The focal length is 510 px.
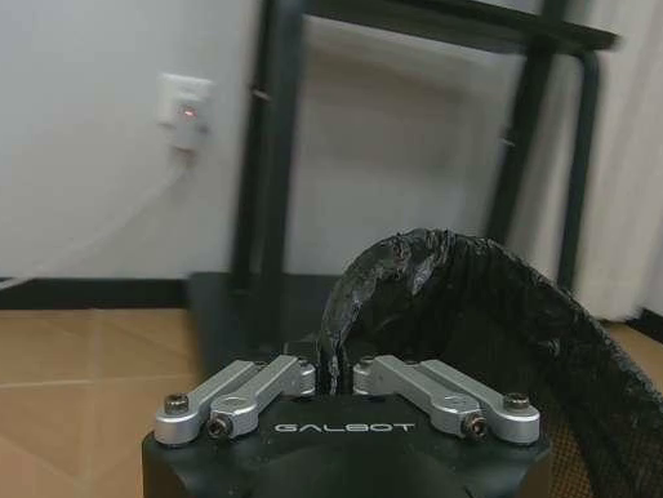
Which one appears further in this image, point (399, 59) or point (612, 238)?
point (612, 238)

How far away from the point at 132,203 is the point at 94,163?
0.308ft

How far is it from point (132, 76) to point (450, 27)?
52.3cm

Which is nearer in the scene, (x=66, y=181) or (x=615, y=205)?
(x=66, y=181)

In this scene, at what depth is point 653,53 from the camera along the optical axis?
1037 mm

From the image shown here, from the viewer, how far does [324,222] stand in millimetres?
1059

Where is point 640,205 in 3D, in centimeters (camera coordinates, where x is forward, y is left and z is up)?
(115.8, -68.4, 9.7)

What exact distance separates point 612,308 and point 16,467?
3.994 ft

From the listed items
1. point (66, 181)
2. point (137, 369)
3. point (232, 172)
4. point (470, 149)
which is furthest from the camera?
point (470, 149)

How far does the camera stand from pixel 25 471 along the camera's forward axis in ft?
1.826

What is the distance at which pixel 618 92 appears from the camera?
103.7 cm

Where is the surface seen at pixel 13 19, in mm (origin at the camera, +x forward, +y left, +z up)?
(738, 487, 351)

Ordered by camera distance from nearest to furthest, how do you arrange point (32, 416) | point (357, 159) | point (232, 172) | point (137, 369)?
1. point (32, 416)
2. point (137, 369)
3. point (232, 172)
4. point (357, 159)

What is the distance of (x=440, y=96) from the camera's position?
1.059 meters

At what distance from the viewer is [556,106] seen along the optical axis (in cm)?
102.0

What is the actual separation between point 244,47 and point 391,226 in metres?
0.480

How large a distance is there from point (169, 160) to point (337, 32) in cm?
38.9

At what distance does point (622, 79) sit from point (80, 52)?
1015 mm

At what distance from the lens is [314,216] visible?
3.427 ft

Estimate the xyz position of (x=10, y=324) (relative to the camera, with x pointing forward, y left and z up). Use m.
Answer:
(0.830, 0.542, -0.128)

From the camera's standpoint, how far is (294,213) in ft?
3.361

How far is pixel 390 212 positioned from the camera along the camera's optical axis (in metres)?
1.110

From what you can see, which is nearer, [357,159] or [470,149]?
[357,159]
